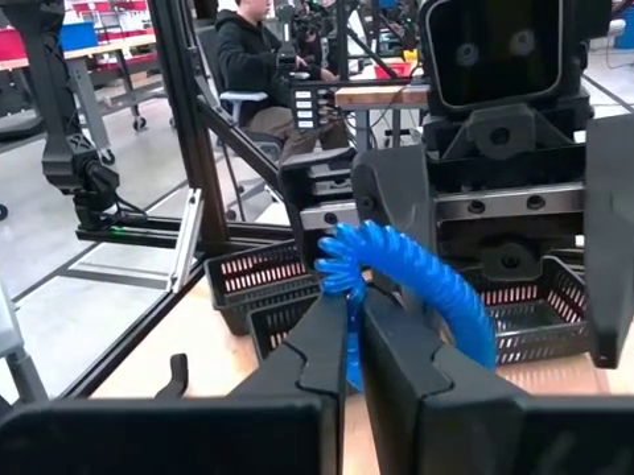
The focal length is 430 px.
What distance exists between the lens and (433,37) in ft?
0.531

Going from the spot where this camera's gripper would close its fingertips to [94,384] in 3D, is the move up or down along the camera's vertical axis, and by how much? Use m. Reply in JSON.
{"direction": "down", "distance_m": 0.137}

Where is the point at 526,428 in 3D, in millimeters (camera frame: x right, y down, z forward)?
(18, 16, 37)

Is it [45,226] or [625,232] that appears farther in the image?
[45,226]

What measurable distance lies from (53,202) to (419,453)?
3832 mm

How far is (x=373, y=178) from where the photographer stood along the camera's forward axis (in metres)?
0.158

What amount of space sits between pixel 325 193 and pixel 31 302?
238.2cm

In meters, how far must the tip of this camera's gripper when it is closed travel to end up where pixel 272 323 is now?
0.355

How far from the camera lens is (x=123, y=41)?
3.550m

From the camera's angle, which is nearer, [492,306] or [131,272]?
[492,306]

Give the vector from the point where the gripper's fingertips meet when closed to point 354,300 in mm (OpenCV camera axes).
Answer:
(-1, -3, -11)

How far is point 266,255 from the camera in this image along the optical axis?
0.563 m

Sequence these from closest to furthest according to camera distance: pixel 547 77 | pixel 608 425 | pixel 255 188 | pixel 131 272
pixel 608 425
pixel 547 77
pixel 131 272
pixel 255 188

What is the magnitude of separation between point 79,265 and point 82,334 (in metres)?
0.673

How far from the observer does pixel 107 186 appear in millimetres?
734

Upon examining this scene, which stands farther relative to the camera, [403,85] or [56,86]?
[403,85]

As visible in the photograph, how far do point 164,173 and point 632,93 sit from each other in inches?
181.46

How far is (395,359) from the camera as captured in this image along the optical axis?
0.072 m

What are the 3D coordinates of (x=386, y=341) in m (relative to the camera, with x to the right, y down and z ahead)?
(0.012, 0.019, 0.077)

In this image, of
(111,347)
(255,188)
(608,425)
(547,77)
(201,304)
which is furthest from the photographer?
(255,188)

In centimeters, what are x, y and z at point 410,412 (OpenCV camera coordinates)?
(1.4, 2.7, 6.6)

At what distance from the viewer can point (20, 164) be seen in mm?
4250

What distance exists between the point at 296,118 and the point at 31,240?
6.482 ft

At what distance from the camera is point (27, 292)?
7.141 feet

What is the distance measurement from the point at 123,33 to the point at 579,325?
4239mm

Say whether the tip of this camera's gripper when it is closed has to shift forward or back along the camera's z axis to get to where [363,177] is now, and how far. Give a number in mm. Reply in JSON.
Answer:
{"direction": "forward", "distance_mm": 52}

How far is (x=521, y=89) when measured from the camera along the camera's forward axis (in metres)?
0.163
